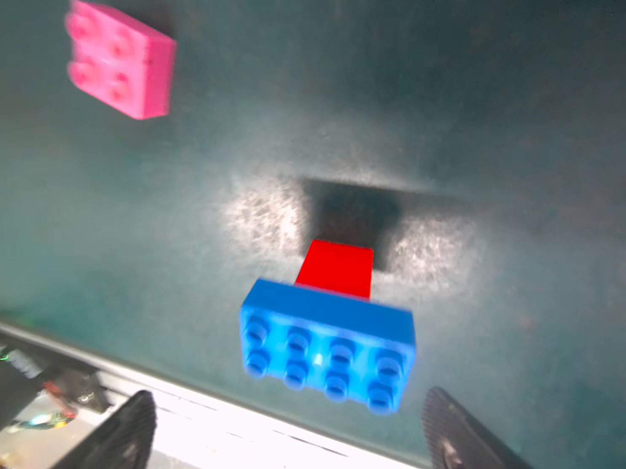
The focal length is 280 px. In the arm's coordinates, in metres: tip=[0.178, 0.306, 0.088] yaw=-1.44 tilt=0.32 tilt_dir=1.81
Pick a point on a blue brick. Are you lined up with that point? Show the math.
Blue brick: pixel (333, 343)
Going straight down, the gripper lands at: (297, 362)
Error right in the image ≈ 0.013 m
Error up in the image ≈ 0.011 m
Image right, in the arm's axes = (cos(yaw), sin(yaw)) = (cos(-1.44), sin(-1.44)) = (0.130, -0.991)
Image up, in the arm's axes = (-sin(yaw), cos(yaw)) = (0.991, 0.130)
Move = error right · image right + error up · image up = 0.013 · (0.130, -0.991) + 0.011 · (0.991, 0.130) = (0.013, -0.011) m
New position = tip + move = (0.178, 0.306) + (0.013, -0.011) = (0.191, 0.295) m
Distance to move = √(0.013² + (-0.011)²) = 0.017 m
Lined up (within 0.02 m)? 0.017 < 0.02, so yes
